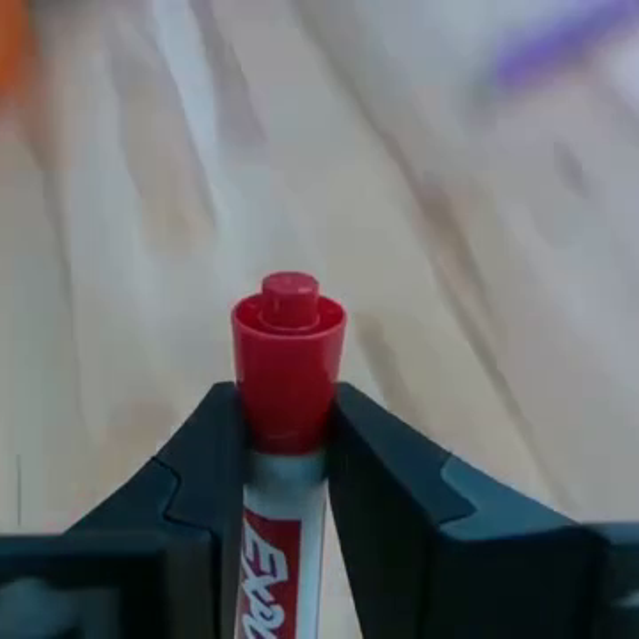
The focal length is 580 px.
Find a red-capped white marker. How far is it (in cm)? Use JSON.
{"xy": [288, 355], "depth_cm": 8.8}
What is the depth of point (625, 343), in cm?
23.0
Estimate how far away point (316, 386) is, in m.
0.091
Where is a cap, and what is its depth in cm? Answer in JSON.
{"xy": [288, 423], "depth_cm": 9.3}
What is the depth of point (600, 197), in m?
0.266
